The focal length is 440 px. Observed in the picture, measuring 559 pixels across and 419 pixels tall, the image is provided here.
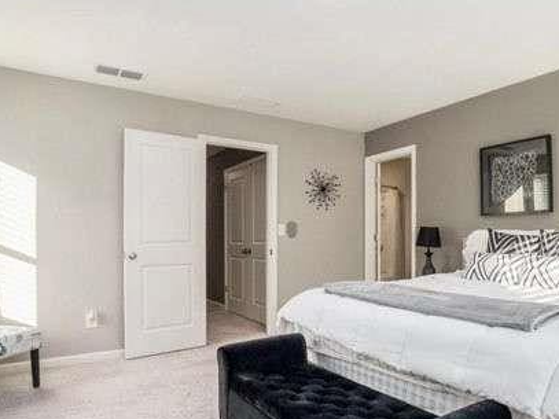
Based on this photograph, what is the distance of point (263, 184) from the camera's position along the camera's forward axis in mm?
5393

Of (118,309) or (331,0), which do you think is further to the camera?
(118,309)

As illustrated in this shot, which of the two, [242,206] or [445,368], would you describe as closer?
[445,368]

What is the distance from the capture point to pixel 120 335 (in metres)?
4.09

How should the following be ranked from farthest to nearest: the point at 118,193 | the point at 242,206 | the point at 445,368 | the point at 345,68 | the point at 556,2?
1. the point at 242,206
2. the point at 118,193
3. the point at 345,68
4. the point at 556,2
5. the point at 445,368

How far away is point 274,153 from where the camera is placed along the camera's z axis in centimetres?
493

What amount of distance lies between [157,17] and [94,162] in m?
1.71

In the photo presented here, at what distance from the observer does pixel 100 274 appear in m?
4.05

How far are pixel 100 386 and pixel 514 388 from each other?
2.85 metres

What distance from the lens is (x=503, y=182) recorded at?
12.6 ft

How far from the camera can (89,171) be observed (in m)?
4.05

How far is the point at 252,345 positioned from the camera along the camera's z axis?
2320mm

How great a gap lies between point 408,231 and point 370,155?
2547 mm

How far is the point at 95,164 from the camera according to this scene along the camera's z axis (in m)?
4.08

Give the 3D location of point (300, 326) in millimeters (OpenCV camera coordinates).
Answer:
(137, 748, 2774)

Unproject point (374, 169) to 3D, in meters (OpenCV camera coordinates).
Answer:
(1.22, -0.51, 5.51)

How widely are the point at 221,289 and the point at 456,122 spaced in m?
4.18

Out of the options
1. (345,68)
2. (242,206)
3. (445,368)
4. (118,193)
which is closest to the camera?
(445,368)

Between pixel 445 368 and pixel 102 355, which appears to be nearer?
pixel 445 368

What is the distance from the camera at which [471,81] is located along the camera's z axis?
3.73 m

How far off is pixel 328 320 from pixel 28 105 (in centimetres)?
309

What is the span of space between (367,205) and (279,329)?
286 cm

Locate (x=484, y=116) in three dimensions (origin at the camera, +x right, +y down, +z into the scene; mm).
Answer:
(1976, -901, 4048)
